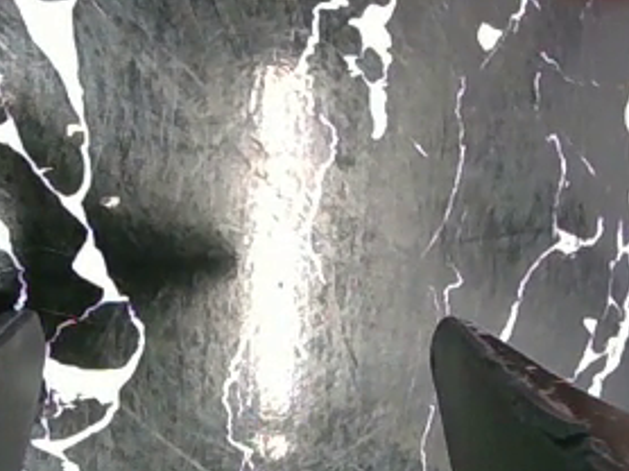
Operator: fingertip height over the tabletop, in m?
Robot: Around 0.021 meters
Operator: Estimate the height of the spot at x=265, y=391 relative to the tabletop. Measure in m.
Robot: Around 0.000 meters
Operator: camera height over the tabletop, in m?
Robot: Around 0.146 meters
